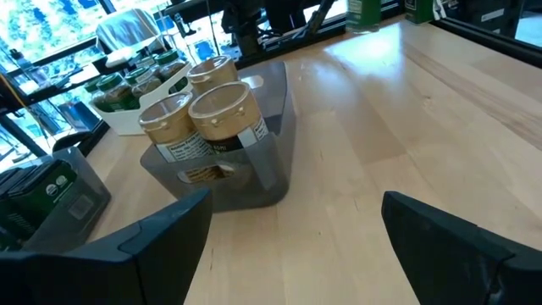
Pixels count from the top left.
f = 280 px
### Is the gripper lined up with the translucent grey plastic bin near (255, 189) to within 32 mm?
no

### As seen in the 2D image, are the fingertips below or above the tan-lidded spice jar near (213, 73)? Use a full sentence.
The fingertips appear below the tan-lidded spice jar near (213, 73) in the 2D image.

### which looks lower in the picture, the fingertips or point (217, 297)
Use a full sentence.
In the picture, point (217, 297) appears lower than the fingertips.

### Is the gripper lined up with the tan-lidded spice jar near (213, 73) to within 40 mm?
no

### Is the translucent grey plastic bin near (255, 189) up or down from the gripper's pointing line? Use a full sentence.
In the tool frame, pointing straight at the translucent grey plastic bin near (255, 189) requires the gripper to move down.

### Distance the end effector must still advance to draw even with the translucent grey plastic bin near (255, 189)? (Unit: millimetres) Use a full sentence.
Depth-wise, along the approach, the translucent grey plastic bin near (255, 189) lies in front of the fingers by 140 mm.

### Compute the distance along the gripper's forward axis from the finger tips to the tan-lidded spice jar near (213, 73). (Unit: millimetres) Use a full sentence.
The remaining forward travel before the fingers are even with the tan-lidded spice jar near (213, 73) is 222 mm.

